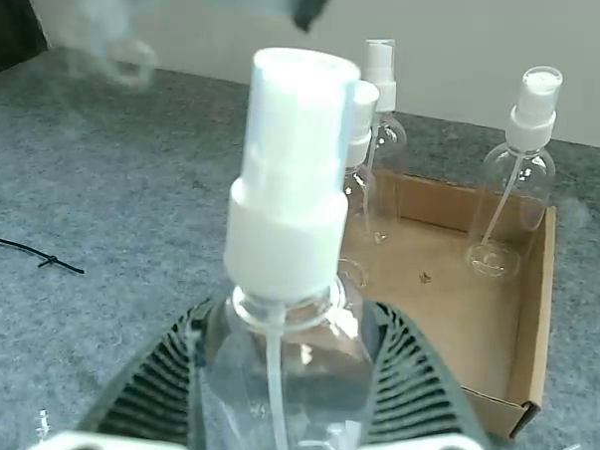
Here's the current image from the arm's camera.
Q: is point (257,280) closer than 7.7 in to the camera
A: Yes.
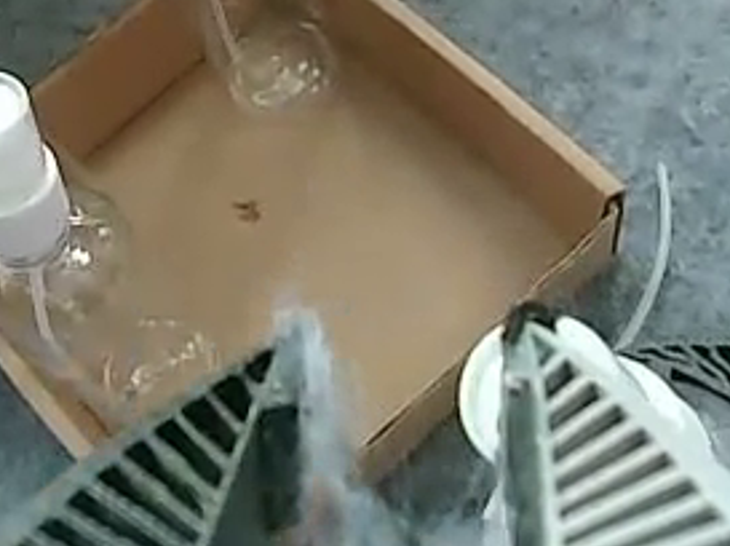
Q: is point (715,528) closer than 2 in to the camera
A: No.
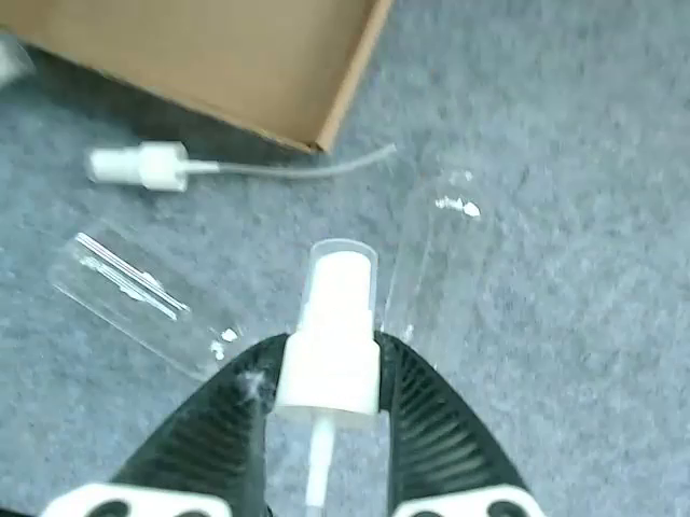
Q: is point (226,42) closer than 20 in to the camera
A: Yes.
